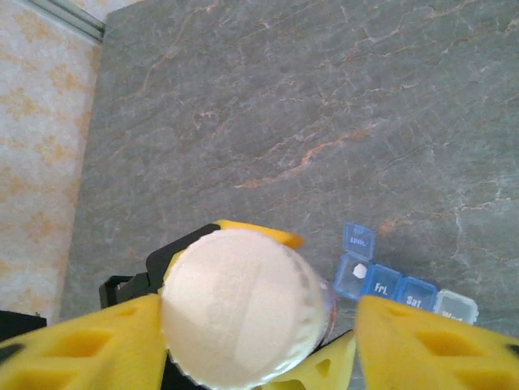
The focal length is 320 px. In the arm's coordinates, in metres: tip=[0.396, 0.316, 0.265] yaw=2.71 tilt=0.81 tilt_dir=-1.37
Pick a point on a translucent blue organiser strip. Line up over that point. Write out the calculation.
Translucent blue organiser strip: at (359, 276)
Where the gripper would land: (264, 311)
Error right in the image ≈ -0.035 m (measured parallel to the ground, though from here the point appears right of the landing spot)
Error up in the image ≈ -0.010 m (measured parallel to the ground, though from here the point appears above the landing spot)
Image right, in the arm's axes = (cos(yaw), sin(yaw)) = (cos(2.71), sin(2.71)) = (-0.908, 0.418)
Image up, in the arm's axes = (-sin(yaw), cos(yaw)) = (-0.418, -0.908)
Move = error right × image right + error up × image up = -0.035 × (-0.908, 0.418) + (-0.010) × (-0.418, -0.908) = (0.036, -0.006) m
Goal = tip + move = (0.396, 0.316) + (0.036, -0.006) = (0.432, 0.310) m
Distance to move = √(0.036² + (-0.006)²) = 0.036 m
Lined up already (within 0.02 m)? 0.036 ≥ 0.02, so no
